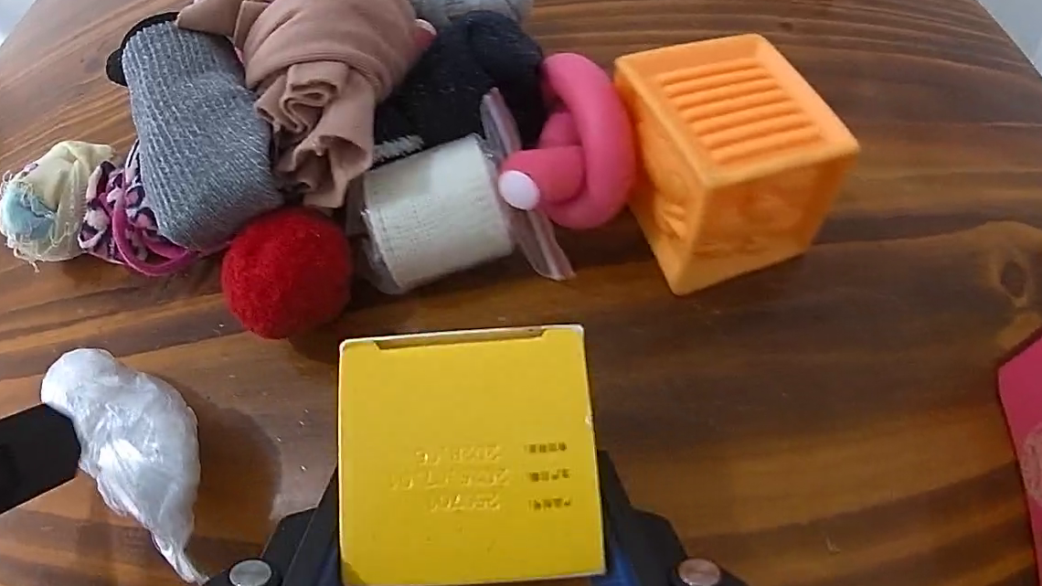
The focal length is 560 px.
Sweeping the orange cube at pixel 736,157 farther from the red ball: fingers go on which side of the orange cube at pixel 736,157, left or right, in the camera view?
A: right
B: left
B
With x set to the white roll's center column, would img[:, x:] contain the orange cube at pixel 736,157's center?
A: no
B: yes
B
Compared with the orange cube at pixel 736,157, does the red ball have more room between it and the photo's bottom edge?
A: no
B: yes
A
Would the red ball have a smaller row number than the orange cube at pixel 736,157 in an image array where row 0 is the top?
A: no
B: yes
A
